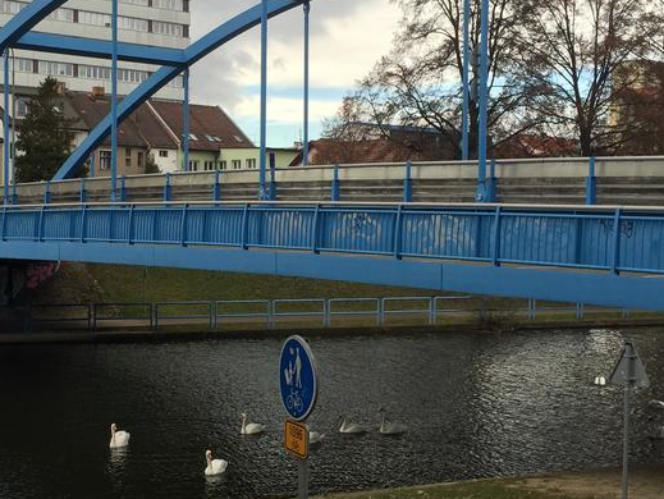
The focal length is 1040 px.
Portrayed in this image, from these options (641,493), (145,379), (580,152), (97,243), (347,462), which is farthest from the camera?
(580,152)

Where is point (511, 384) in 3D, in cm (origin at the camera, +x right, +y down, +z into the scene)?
(432, 329, 2607)

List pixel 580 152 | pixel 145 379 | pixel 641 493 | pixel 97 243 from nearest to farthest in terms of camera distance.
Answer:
1. pixel 641 493
2. pixel 97 243
3. pixel 145 379
4. pixel 580 152

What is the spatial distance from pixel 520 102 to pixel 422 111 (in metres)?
2.84

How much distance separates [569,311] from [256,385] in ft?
58.8

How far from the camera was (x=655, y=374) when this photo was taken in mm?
28544

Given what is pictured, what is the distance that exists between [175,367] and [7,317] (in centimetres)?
940

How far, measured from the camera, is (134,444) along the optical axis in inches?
732

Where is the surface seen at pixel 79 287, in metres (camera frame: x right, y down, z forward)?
(-9.35, 1.40, 37.96)

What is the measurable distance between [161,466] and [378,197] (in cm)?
705

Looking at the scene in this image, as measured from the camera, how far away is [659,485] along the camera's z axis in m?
14.1

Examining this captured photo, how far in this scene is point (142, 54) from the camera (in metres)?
31.7

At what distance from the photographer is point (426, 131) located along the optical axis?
1237 inches

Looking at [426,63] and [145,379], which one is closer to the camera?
[145,379]

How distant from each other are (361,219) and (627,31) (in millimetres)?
18244

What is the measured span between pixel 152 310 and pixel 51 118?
65.3 feet

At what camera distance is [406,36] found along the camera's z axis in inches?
1274

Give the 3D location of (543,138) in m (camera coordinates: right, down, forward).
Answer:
(6.24, -3.30, 32.13)

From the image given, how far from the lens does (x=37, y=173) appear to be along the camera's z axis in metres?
48.8

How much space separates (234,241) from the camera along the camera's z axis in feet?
59.0

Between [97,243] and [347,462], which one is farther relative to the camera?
[97,243]

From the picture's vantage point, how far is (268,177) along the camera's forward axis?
71.1 feet

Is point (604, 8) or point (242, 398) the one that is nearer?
point (242, 398)
